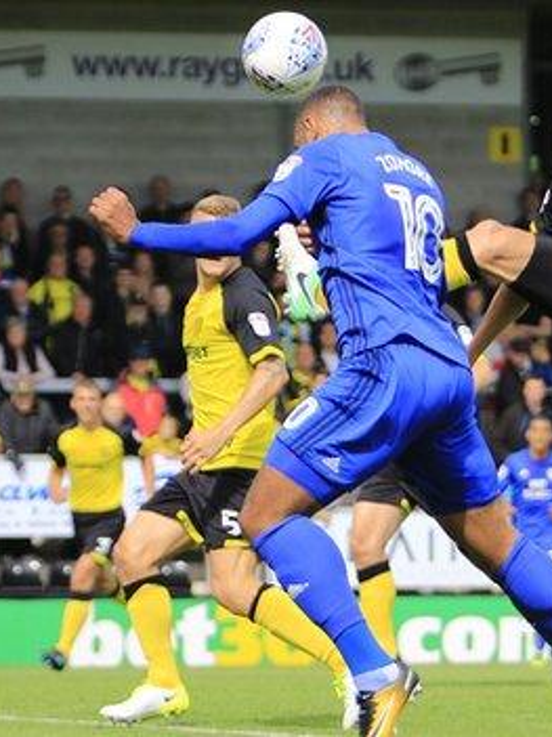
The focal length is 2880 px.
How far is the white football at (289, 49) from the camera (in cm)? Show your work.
Endpoints: (240, 54), (328, 54)
Actual size: about 31.0 cm
Size in the image = 328 - 240 = 88 px
Distance from the camera = focal length * actual size / size in the image = 2880 * 31.0 / 88 = 1014.5 cm
